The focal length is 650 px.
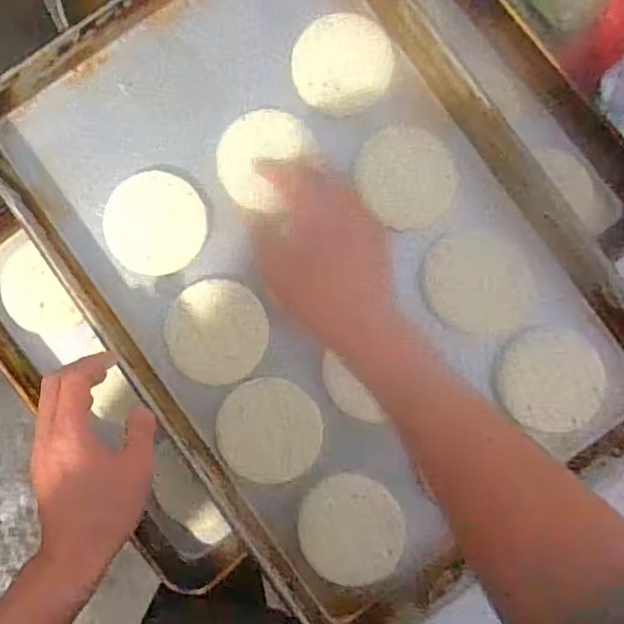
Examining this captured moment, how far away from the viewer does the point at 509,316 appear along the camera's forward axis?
642 mm

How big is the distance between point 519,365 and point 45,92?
51.0cm

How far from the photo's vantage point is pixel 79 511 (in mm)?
442

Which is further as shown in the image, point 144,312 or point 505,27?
point 505,27

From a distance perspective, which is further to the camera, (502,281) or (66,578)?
(502,281)

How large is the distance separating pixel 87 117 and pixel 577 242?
1.513ft

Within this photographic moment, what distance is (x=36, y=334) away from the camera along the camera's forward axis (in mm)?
615

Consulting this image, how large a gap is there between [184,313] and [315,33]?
292 mm

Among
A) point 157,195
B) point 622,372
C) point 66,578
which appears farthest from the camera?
point 622,372

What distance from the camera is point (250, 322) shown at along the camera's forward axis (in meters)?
0.607

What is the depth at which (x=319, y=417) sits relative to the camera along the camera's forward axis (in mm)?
614

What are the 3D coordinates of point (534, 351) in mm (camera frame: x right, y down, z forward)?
(197, 34, 647)

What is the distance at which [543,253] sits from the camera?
2.101 feet

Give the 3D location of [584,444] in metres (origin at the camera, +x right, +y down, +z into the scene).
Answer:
(0.239, 0.117, 0.653)

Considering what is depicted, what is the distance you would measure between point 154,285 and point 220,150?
14.3cm

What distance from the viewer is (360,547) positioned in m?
0.612

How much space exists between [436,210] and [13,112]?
0.409 metres

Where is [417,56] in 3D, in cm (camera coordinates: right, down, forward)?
(9.4, -23.9, 61.8)

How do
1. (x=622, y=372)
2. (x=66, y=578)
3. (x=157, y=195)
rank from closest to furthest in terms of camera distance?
(x=66, y=578), (x=157, y=195), (x=622, y=372)

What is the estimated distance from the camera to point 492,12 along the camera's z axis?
2.204ft

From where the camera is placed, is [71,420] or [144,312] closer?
[71,420]

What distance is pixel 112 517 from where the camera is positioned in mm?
457

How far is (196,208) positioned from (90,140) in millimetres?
123
